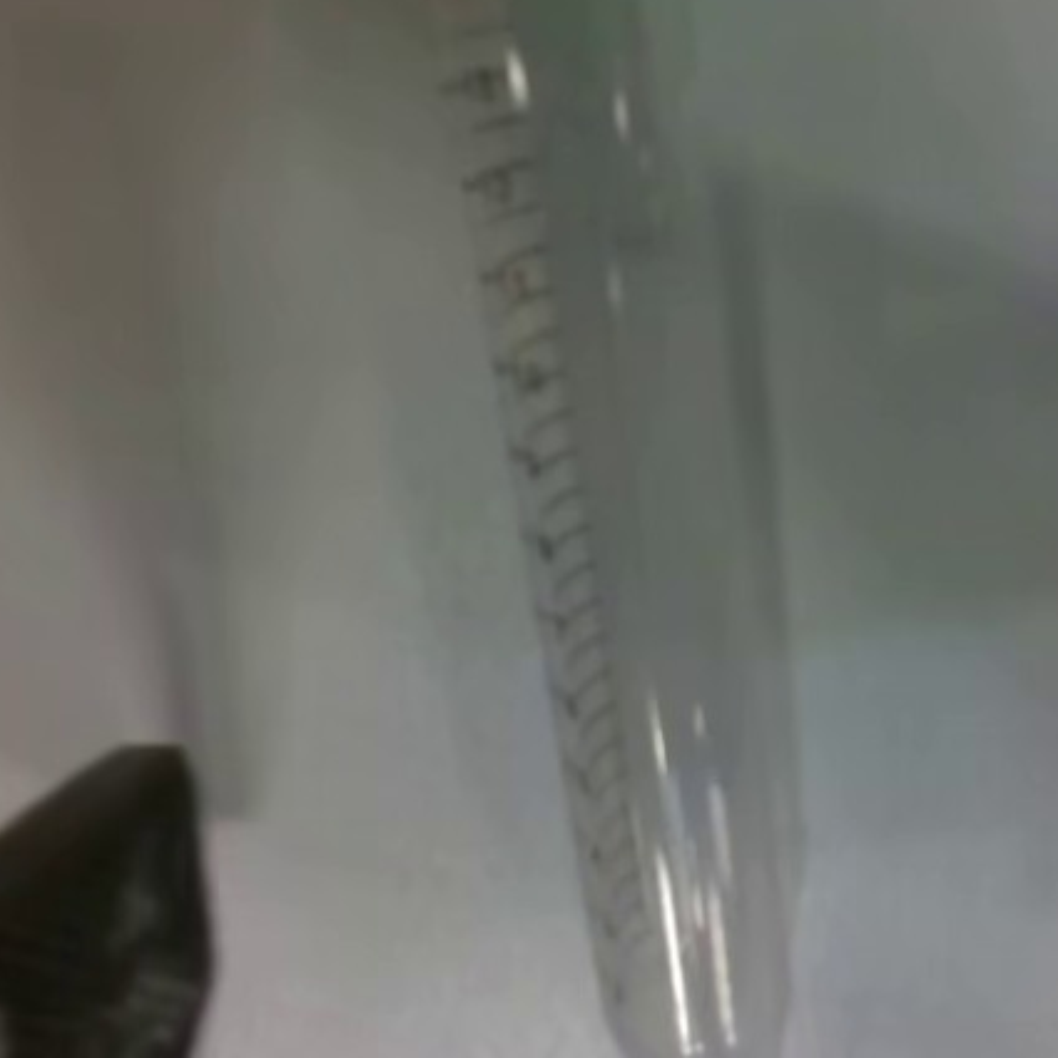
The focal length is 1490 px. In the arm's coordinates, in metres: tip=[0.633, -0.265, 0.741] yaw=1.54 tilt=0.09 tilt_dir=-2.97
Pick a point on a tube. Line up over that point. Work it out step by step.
Tube: at (626, 563)
Going straight down, the gripper lands at: (747, 813)
Offset right in the picture ~ -0.010 m
Offset up in the picture ~ 0.023 m
Picture right, in the arm's axes = (cos(yaw), sin(yaw)) = (cos(1.54), sin(1.54)) = (0.031, 1.000)
Picture up, in the arm's axes = (-sin(yaw), cos(yaw)) = (-1.000, 0.031)
Move = offset right * picture right + offset up * picture up = -0.010 * (0.031, 1.000) + 0.023 * (-1.000, 0.031) = (-0.023, -0.009) m
New position = tip + move = (0.633, -0.265) + (-0.023, -0.009) = (0.610, -0.274) m
Distance to move = sqrt((-0.023)**2 + (-0.009)**2) = 0.025 m
Lined up to begin with (within 0.02 m)? 0.025 >= 0.02, so no
